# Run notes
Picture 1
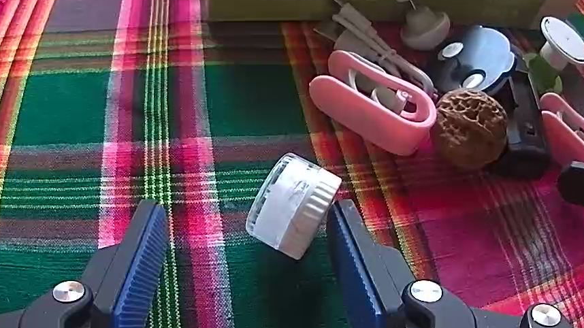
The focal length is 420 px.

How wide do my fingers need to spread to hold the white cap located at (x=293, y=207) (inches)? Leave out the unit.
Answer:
0.7
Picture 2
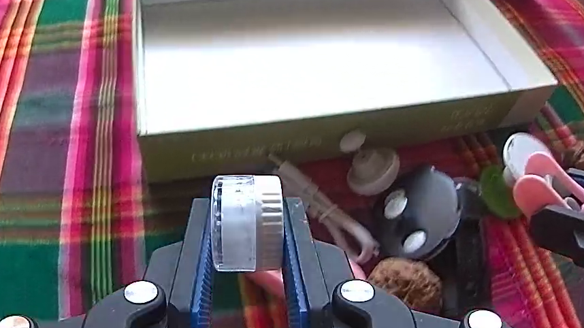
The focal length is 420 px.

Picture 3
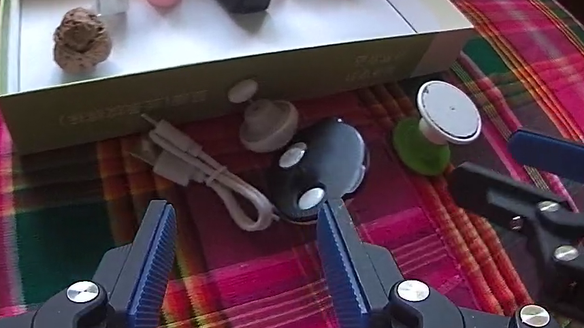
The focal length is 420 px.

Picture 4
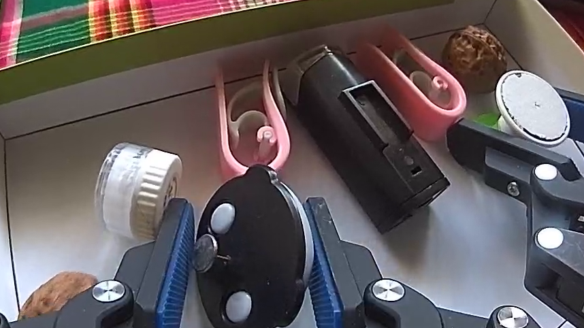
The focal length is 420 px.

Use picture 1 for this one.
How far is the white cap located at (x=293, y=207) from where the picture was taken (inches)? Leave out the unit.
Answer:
4.2
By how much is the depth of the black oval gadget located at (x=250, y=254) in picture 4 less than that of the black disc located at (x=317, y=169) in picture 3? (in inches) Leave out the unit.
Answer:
1.9
